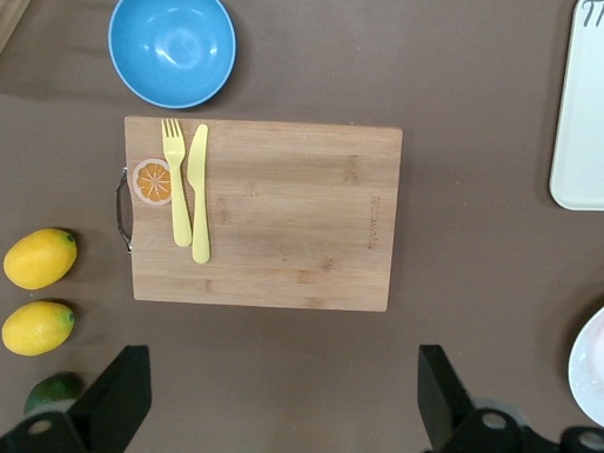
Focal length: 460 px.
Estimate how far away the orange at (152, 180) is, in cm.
56.2
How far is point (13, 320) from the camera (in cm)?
55.9
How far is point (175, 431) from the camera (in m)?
0.644
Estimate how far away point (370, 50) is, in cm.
52.8
